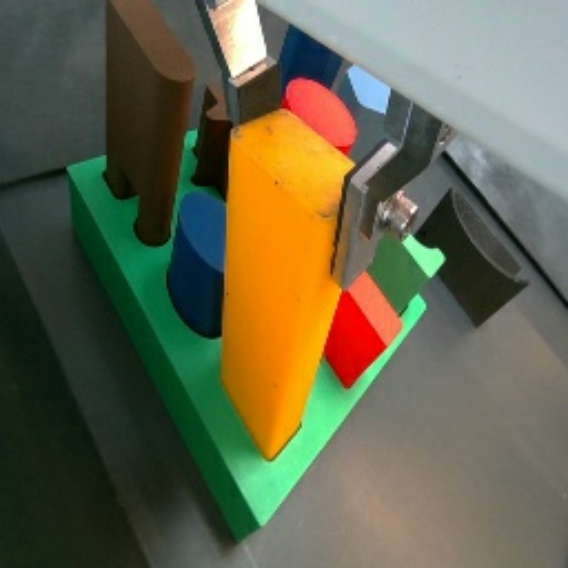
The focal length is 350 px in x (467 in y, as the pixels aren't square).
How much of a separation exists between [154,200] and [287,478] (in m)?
0.161

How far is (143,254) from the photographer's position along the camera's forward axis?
0.824 ft

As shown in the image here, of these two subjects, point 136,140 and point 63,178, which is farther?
point 63,178

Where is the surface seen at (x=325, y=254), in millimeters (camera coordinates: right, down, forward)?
(17, -8, 121)

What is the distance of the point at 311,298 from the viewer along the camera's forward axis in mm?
132

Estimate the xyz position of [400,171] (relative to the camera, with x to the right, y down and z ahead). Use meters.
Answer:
(0.036, -0.025, 0.100)

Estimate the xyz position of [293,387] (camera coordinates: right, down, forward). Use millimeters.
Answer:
(8, 38, 173)

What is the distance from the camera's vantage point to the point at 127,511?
21.8 cm

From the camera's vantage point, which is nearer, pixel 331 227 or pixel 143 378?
pixel 331 227

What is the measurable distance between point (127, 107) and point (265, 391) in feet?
0.506

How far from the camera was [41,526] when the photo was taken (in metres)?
0.200

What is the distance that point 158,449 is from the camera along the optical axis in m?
0.241

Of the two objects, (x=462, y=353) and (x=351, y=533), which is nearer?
(x=351, y=533)

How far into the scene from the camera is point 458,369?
394 millimetres

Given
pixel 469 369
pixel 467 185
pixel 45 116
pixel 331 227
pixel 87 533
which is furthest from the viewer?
pixel 467 185

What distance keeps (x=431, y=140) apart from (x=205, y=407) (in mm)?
176

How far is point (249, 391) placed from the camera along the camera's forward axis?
19.9 centimetres

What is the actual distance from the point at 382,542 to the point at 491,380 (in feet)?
0.748

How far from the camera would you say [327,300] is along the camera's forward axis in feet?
0.473

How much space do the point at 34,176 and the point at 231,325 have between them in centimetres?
23.3

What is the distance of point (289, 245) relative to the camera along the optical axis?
12.8 centimetres

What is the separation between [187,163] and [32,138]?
12.9 cm

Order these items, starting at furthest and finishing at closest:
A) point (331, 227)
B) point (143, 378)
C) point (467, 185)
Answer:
point (467, 185), point (143, 378), point (331, 227)
